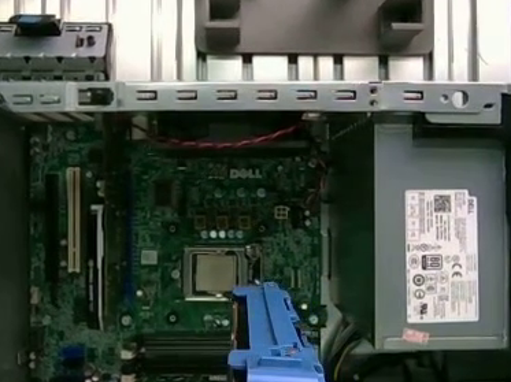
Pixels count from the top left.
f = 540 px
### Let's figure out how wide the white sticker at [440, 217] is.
Width-wise, the white sticker at [440, 217] comes in at 1.7 in.

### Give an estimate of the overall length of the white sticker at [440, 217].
The estimate for the length of the white sticker at [440, 217] is 3.0 in.

